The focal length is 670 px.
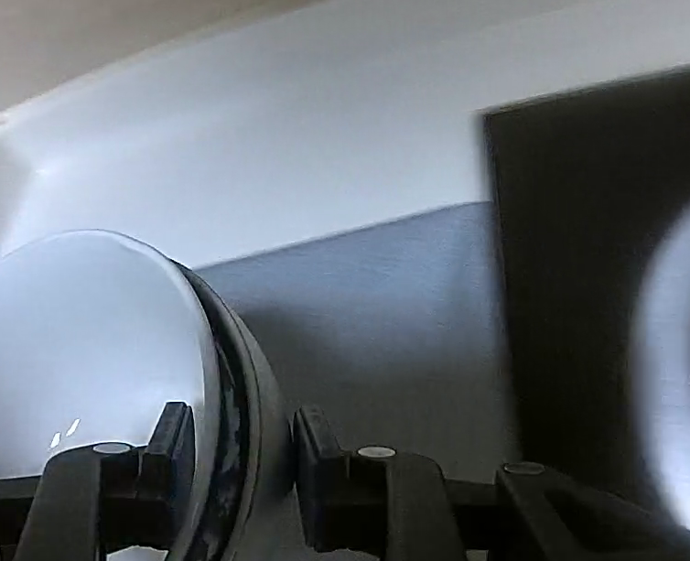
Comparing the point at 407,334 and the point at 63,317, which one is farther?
the point at 407,334

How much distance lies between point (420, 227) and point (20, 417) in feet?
0.639

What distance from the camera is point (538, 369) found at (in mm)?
254

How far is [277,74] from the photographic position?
0.427 meters

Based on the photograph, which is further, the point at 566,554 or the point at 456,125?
the point at 456,125

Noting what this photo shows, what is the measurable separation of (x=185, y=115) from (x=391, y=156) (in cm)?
17.6

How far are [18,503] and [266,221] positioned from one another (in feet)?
0.951

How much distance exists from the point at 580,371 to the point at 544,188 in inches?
3.69

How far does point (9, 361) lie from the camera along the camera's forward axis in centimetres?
17.9

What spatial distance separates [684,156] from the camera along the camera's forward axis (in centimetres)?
27.9

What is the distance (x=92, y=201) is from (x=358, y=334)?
0.827 feet

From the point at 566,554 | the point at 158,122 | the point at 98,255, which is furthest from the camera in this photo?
the point at 158,122

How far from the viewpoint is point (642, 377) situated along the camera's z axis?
23.4 cm

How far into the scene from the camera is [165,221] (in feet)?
1.325

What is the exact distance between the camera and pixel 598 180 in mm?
292

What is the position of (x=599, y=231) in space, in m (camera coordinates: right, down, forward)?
(0.109, -0.020, 0.278)

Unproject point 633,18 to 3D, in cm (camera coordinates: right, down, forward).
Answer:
(16.6, -14.2, 33.8)

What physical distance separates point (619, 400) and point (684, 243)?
2.81 inches

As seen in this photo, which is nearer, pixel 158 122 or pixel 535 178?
pixel 535 178

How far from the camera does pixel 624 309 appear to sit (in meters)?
0.253

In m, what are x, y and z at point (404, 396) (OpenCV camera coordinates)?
(0.024, 0.046, 0.268)

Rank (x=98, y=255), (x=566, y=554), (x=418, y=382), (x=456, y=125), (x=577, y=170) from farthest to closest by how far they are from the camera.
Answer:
(x=456, y=125) → (x=577, y=170) → (x=418, y=382) → (x=98, y=255) → (x=566, y=554)

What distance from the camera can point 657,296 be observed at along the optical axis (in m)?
0.248
